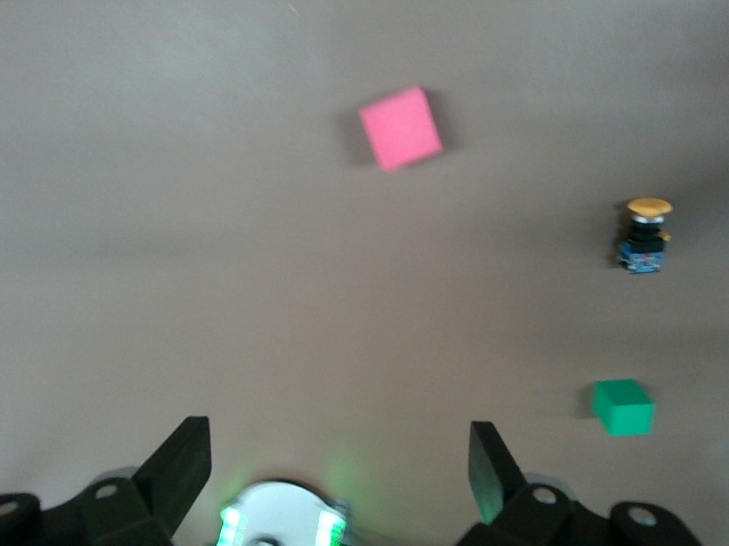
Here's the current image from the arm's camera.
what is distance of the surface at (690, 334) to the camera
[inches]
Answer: 21.8 inches.
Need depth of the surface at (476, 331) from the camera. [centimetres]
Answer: 56.3 centimetres.
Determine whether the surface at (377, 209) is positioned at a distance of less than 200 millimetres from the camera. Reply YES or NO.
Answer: NO.
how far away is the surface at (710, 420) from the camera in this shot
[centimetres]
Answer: 60.5 centimetres.
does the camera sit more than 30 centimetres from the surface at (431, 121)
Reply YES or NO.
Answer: YES.
